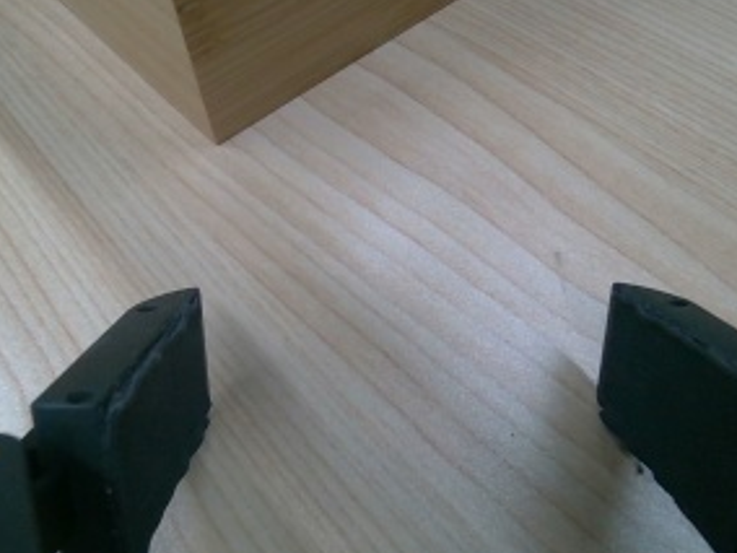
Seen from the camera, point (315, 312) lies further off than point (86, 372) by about 4.7cm.
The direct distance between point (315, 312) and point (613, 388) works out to 5.5cm.
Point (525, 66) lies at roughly 14.9cm from the camera.
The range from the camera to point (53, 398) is 5.9cm.
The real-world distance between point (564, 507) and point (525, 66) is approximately 10.9cm.
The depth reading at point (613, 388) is 8.6cm.
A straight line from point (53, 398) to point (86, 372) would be 0.6cm long.
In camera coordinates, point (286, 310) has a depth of 11.2cm.
